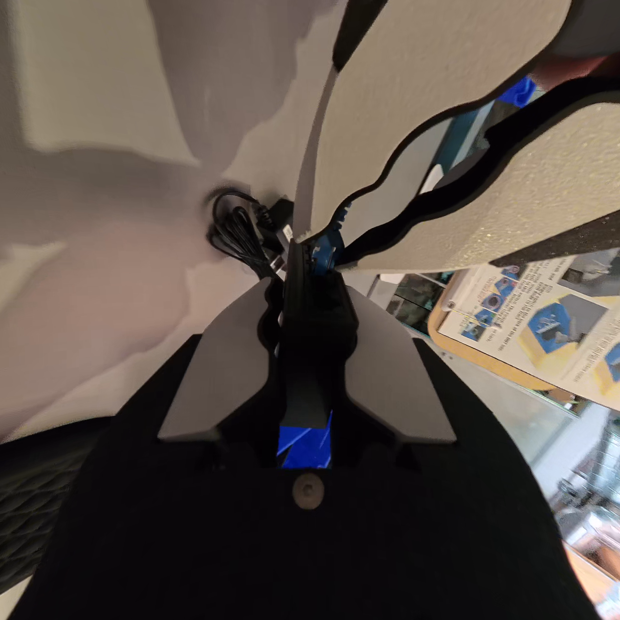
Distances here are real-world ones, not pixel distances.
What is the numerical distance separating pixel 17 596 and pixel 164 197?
341mm

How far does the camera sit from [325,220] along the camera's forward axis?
0.289 feet

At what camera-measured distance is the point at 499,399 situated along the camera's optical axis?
346.4 cm

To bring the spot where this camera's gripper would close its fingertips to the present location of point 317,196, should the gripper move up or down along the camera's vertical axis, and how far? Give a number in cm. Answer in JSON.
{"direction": "up", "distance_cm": 2.6}

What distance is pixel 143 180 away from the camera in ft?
0.475

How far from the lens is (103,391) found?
18.7 centimetres

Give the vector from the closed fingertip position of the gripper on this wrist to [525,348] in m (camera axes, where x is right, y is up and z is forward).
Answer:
(0.356, -0.074, 0.287)

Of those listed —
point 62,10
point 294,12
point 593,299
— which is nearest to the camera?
point 62,10

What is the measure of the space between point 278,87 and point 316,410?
0.206m

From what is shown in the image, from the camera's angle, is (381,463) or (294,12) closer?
(381,463)

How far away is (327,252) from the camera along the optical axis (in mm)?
104

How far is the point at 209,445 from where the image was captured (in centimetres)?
6.0

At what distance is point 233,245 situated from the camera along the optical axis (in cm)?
19.8

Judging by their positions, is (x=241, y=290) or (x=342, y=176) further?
(x=241, y=290)

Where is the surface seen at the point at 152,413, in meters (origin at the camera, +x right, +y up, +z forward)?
(-0.040, -0.026, 0.065)

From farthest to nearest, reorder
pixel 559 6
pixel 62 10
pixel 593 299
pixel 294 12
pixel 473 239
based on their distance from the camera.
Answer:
pixel 593 299 > pixel 294 12 > pixel 62 10 > pixel 473 239 > pixel 559 6

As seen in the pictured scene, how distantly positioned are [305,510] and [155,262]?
0.572 feet

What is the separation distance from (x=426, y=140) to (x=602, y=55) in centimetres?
39.2

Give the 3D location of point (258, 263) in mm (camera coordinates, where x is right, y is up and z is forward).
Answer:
(-40, 37, 203)

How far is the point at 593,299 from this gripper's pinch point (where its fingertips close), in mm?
496

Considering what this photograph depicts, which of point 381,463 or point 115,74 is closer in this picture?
point 381,463

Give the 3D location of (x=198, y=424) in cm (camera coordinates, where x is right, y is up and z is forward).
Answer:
(-2.7, -2.8, 6.3)

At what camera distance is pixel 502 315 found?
0.428 m

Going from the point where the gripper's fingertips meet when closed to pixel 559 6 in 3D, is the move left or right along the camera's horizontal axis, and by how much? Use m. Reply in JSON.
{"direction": "right", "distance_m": 0.042}

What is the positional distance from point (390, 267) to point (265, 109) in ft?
0.525

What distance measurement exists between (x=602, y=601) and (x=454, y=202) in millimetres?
3515

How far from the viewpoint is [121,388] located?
19.8cm
